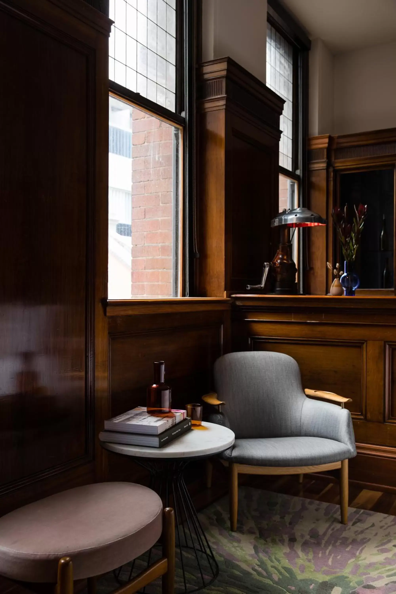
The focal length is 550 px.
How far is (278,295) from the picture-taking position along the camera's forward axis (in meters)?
3.51

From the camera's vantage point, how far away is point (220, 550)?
7.80 ft

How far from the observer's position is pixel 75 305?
7.10ft

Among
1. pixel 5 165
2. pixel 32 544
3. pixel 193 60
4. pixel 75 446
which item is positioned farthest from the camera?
pixel 193 60

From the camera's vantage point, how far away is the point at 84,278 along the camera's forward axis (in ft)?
7.25

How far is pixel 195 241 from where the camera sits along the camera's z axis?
3.48 meters

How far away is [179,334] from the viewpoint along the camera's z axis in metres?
2.96

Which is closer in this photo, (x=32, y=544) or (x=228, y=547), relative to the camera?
(x=32, y=544)

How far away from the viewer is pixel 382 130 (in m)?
5.30

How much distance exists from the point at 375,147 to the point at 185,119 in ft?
8.94

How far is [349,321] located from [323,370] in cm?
35

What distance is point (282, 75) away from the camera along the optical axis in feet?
16.6

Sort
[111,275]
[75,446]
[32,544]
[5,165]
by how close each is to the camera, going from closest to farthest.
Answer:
[32,544] < [5,165] < [75,446] < [111,275]

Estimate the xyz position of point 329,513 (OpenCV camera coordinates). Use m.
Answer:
(0.67, 1.11, 2.80)

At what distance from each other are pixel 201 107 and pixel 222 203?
2.08 feet

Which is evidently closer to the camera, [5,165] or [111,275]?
[5,165]

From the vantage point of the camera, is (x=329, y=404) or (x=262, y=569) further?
(x=329, y=404)

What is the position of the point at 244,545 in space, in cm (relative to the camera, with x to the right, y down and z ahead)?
(20, 110, 243)

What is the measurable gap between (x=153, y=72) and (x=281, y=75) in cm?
227

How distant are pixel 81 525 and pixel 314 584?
1053 mm

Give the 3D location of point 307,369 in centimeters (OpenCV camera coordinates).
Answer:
(68, 45, 339)

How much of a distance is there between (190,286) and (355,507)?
159 cm

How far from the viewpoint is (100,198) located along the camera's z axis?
2297 millimetres
